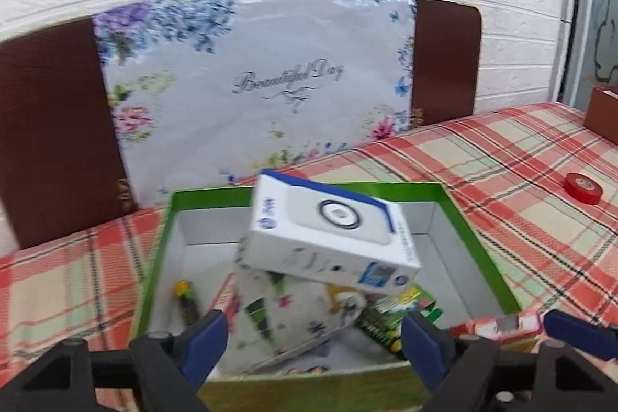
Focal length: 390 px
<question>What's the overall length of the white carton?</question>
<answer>approximately 4.6 inches</answer>
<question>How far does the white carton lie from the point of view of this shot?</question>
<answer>approximately 9.9 inches</answer>
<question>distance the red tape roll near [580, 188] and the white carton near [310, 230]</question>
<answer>approximately 19.8 inches</answer>
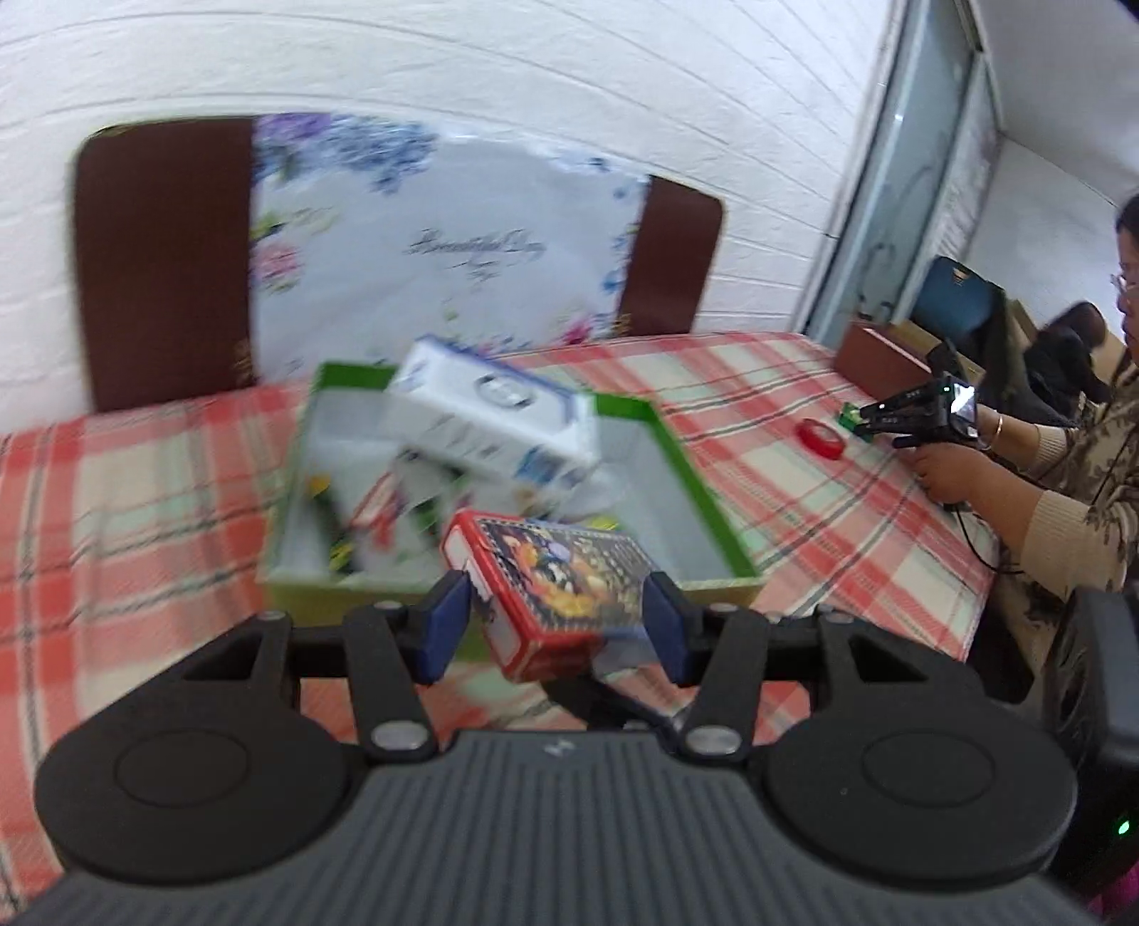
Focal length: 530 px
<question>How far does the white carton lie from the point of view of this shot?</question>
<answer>approximately 10.7 inches</answer>
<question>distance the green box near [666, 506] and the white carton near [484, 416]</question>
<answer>approximately 7.8 inches</answer>
